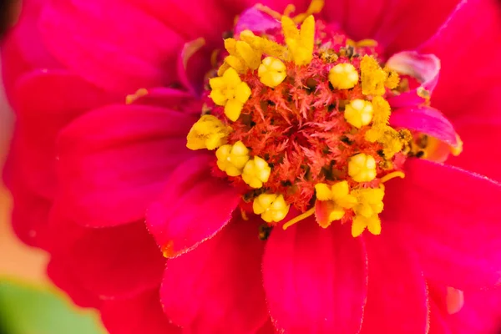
the magenta petal near (118, 162) depth value (mm): 92
the cluster of yellow florets z-depth (mm): 85
distance camera to pixel (48, 180) (mm): 97
viewer distance to pixel (106, 215) (mm): 90
pixel (156, 7) distance from lens (mm): 95
